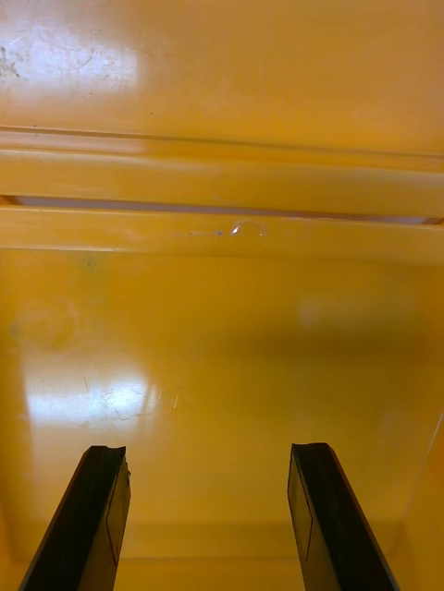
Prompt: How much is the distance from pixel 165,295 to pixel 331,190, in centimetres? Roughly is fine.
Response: Pixel 331,190 lies at a distance from pixel 165,295 of about 11 cm.

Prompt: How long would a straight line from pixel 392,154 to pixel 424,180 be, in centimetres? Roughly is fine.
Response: The Euclidean distance from pixel 392,154 to pixel 424,180 measures 7 cm.

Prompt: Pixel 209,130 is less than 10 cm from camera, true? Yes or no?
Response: No

